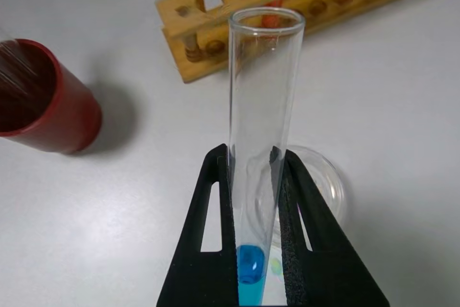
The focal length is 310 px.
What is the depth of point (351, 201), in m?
0.30
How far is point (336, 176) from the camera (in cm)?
30.2
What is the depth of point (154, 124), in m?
0.33
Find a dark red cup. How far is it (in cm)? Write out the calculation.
Pixel: (47, 119)
Edge pixels: (20, 142), (48, 49)
Size in pixels = √((48 − 20)² + (142 − 49)²) = 97 px
Actual size ≈ 7.9 cm
Distance from the camera = focal length × actual size / size in pixels = 310 × 7.9 / 97 = 25.2 cm
